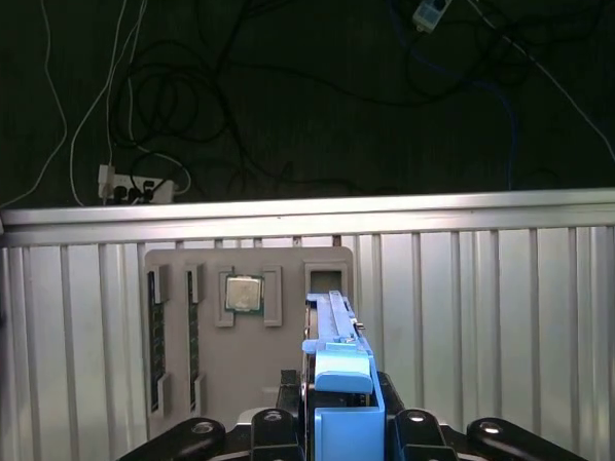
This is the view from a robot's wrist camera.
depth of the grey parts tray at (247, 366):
408 millimeters
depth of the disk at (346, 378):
127 millimeters
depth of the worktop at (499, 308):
409 millimeters
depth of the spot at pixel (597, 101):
1221 millimeters
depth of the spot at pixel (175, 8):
1233 millimeters
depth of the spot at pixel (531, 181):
1230 millimeters
